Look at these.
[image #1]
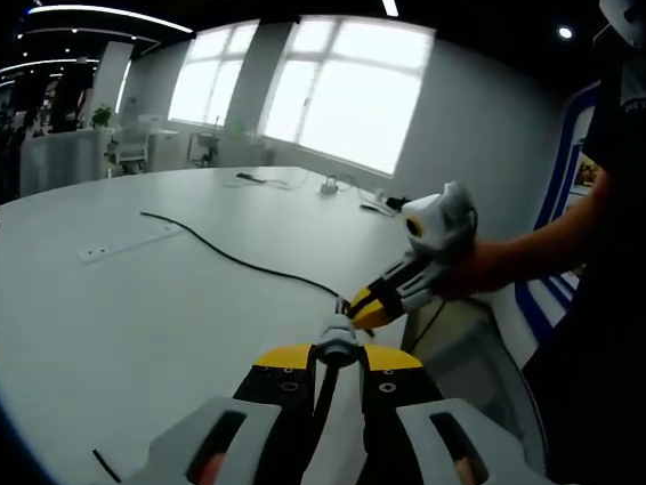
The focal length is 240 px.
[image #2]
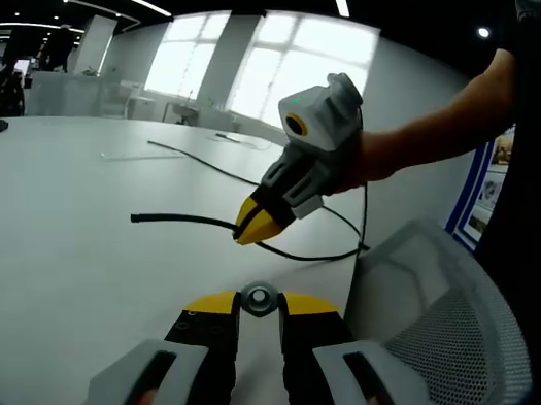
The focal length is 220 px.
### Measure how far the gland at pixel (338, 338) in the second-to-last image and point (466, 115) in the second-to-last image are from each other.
It's about 2557 millimeters.

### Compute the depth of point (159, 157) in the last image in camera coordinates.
Somewhere near 573 millimeters.

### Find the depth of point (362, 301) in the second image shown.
Depth: 315 millimeters.

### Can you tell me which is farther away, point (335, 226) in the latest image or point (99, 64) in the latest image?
Point (99, 64) in the latest image is more distant.

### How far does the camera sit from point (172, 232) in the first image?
I'd say 537 millimeters.

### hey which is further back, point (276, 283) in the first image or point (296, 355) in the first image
Point (276, 283) in the first image is deeper.

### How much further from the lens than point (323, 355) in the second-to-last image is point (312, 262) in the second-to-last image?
508 millimeters.

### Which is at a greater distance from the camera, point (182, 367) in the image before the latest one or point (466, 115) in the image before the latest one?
I'd go with point (466, 115) in the image before the latest one.

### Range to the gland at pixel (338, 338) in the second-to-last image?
It's about 112 millimeters away.

